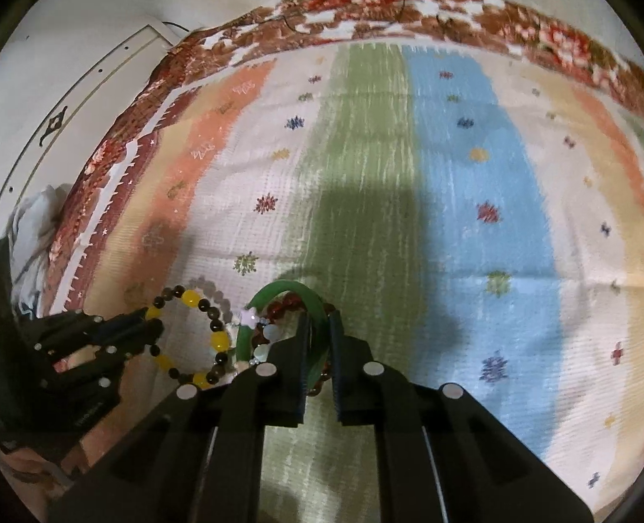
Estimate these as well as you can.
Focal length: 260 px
what depth is pixel 268,117 at
No need to be exact. 0.28 meters
Is pixel 191,316 less than 0.24 meters out from the lens? yes
Which is nearest the camera out of pixel 130,192 and pixel 382,384? pixel 382,384
Is pixel 121,320 located more distant from the camera compared to pixel 132,377? no
Does pixel 379,278 lie beyond 0.22 meters of the camera? no
